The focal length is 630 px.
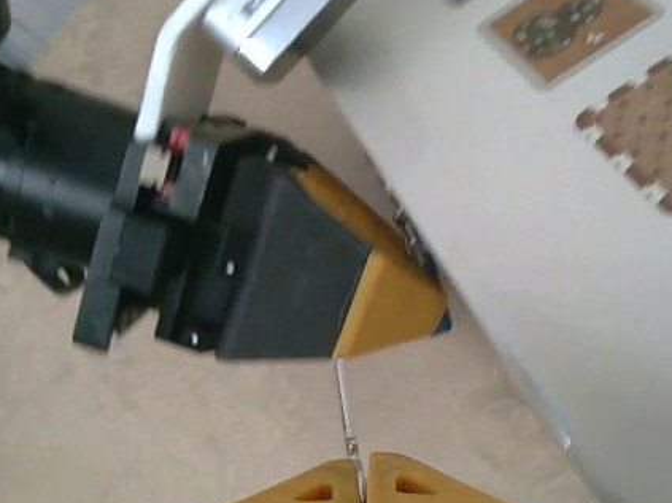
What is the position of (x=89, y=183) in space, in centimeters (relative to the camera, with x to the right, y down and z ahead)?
(-7.3, -2.0, 18.9)

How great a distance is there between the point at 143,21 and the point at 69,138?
37.5 cm

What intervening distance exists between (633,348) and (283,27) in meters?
0.123

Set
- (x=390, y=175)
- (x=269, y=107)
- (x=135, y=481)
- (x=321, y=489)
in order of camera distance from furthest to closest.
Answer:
(x=269, y=107) > (x=135, y=481) > (x=390, y=175) > (x=321, y=489)

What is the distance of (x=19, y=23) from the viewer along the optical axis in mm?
643

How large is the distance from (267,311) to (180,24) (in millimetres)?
85

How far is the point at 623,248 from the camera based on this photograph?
0.455ft

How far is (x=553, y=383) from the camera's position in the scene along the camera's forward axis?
0.134 metres

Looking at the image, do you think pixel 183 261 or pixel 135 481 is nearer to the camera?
pixel 183 261

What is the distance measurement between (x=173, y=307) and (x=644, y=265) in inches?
5.13

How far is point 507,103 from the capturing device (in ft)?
0.568

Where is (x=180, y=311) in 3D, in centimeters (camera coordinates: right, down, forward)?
(-4.7, 1.8, 19.2)

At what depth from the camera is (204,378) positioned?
0.320 m

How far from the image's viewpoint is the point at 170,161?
0.172 metres

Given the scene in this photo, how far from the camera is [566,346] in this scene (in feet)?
0.445

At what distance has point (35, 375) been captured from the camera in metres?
0.393

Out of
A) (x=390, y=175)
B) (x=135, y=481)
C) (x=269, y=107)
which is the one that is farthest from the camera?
(x=269, y=107)

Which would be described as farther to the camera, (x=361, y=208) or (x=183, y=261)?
(x=361, y=208)

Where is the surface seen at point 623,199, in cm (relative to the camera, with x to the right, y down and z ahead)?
(6.8, -1.2, 14.4)

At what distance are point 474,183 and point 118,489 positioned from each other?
252mm

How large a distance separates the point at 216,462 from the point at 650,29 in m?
0.248

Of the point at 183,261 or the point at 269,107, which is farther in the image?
the point at 269,107

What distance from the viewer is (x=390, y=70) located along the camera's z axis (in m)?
0.201
